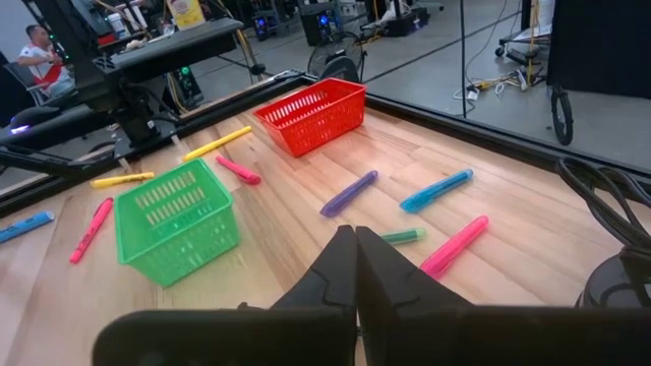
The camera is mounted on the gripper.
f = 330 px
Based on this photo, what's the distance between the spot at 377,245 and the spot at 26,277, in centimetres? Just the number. 51.8
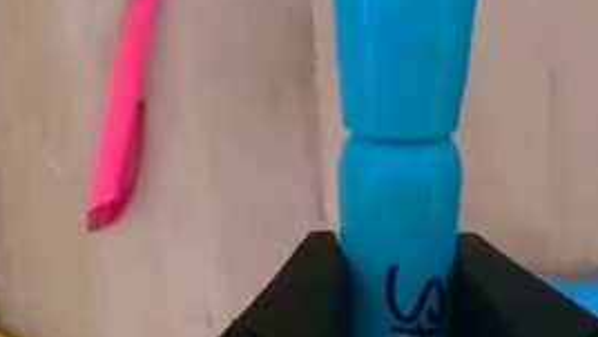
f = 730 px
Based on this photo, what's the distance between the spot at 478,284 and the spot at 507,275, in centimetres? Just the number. 0.5
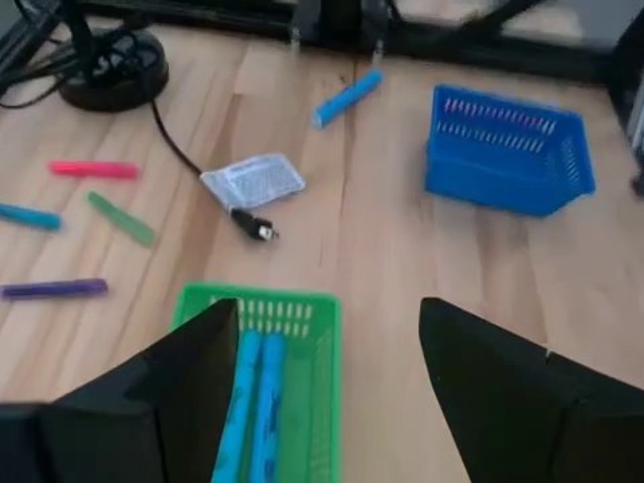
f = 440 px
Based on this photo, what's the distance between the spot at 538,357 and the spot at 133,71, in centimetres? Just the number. 50.4
